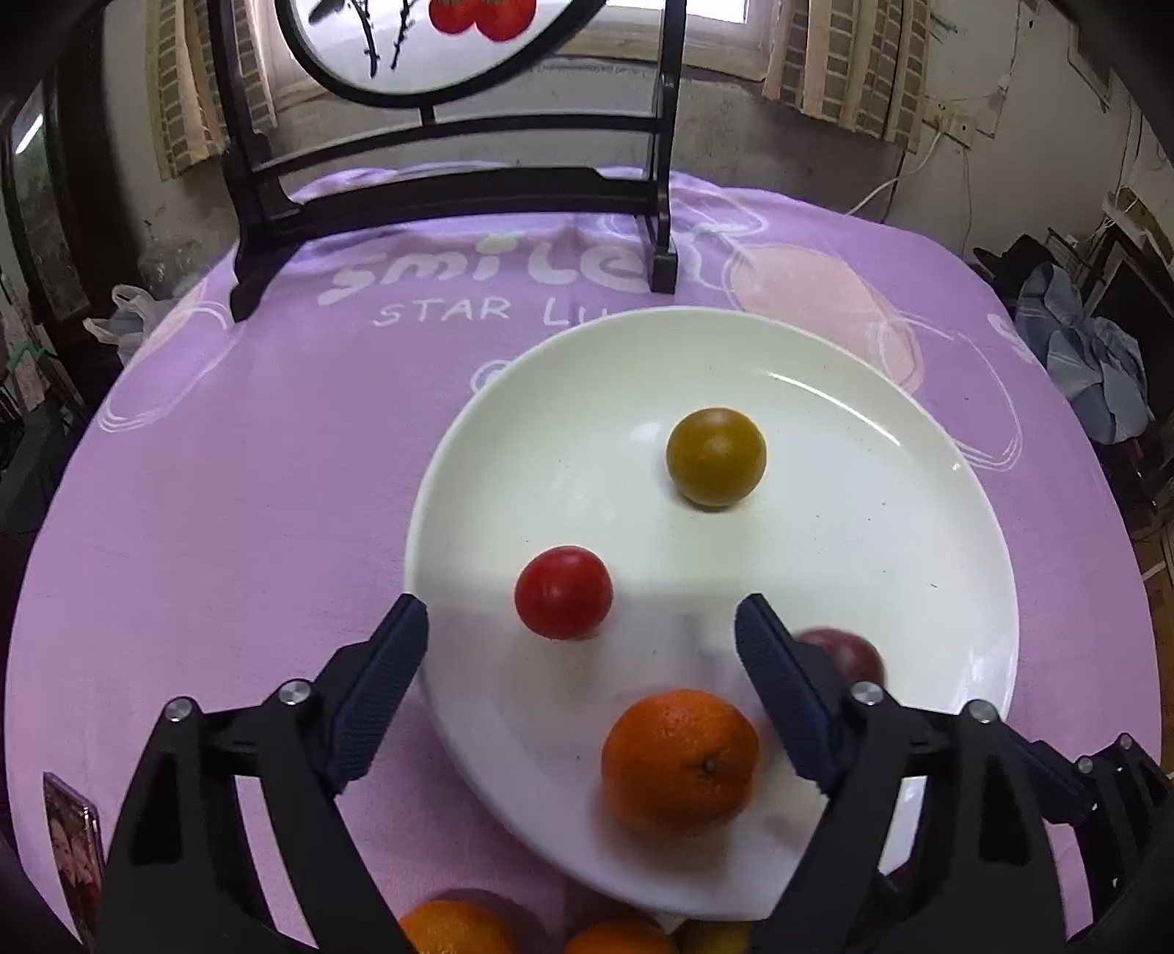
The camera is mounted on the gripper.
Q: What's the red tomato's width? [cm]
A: Close to 2.9cm.
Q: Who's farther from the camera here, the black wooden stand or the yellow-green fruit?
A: That's the black wooden stand.
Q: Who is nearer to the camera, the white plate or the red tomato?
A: Going with the red tomato.
